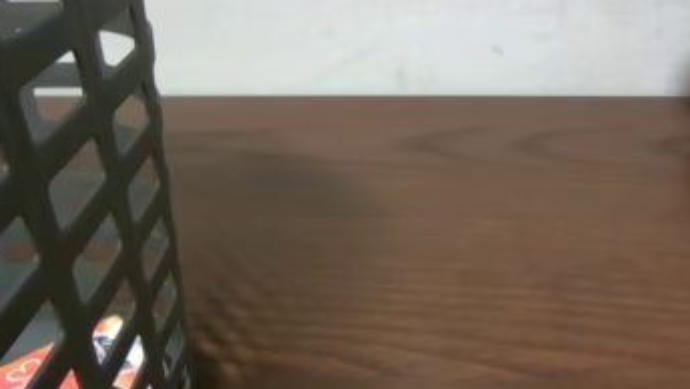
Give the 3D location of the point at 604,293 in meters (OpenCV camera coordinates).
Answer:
(0.145, 0.056, 0.347)

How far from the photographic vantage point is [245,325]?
359 mm

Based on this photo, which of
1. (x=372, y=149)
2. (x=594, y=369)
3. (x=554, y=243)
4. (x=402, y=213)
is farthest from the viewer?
(x=372, y=149)

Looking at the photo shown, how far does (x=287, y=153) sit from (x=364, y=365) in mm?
240

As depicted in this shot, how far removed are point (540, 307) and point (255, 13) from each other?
385 millimetres

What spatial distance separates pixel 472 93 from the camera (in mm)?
596

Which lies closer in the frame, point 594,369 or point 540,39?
point 594,369

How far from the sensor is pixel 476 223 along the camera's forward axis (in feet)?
1.377

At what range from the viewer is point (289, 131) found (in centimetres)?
55.9

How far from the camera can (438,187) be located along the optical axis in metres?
0.461

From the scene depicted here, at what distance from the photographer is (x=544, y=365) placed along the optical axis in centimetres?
30.9

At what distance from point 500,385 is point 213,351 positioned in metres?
0.146

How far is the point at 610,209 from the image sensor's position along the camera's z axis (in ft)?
1.367

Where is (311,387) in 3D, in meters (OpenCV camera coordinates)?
(-0.015, 0.093, 0.317)

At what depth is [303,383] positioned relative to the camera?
31.9 cm

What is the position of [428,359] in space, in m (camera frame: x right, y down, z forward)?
(0.042, 0.083, 0.323)

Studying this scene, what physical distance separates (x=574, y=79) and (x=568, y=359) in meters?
0.337

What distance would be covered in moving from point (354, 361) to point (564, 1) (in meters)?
0.377

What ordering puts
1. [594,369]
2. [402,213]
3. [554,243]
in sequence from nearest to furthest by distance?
1. [594,369]
2. [554,243]
3. [402,213]

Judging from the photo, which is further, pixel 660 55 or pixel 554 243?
pixel 660 55

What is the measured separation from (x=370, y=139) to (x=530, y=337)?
0.828ft

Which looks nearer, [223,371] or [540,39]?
[223,371]

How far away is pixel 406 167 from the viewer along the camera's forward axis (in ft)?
1.612
